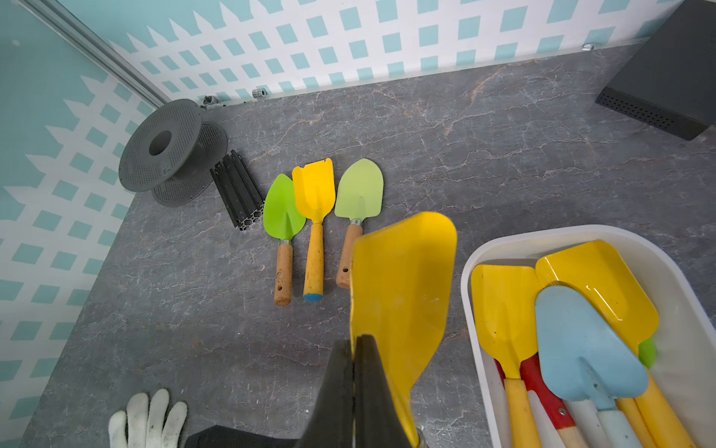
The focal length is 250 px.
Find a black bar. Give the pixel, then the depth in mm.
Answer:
(236, 189), 447 mm

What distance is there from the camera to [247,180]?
0.441 meters

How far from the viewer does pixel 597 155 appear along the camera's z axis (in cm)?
30.8

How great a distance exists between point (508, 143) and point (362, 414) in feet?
1.250

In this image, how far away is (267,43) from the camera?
469 millimetres

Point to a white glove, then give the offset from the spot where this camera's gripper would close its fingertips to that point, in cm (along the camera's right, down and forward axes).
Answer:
[147, 414], offset (-29.0, 21.0, 25.9)

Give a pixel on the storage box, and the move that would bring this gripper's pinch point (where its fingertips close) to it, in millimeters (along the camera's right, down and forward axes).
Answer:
[476,252], offset (121, -19, 150)

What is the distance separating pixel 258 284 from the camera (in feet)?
1.257

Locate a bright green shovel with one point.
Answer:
(283, 209)

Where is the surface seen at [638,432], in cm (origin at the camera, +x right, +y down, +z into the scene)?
(23.1, 16.2, 20.2)

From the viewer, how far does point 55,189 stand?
48.3cm

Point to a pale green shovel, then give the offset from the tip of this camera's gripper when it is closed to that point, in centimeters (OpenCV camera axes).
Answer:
(360, 189), offset (1.2, -9.0, 29.1)

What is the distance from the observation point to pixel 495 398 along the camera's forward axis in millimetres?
250

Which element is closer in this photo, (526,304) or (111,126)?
(526,304)

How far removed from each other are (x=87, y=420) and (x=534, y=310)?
0.641m

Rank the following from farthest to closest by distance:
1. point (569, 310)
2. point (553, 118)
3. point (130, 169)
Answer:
point (130, 169) → point (553, 118) → point (569, 310)

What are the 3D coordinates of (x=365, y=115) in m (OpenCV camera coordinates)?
(0.023, -0.166, 0.440)

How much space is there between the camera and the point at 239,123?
21.11 inches

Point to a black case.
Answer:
[666, 77]

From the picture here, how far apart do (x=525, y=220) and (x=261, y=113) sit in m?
0.502

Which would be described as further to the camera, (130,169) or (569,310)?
(130,169)

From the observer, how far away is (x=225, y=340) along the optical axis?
0.365 metres

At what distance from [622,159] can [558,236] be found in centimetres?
16.6
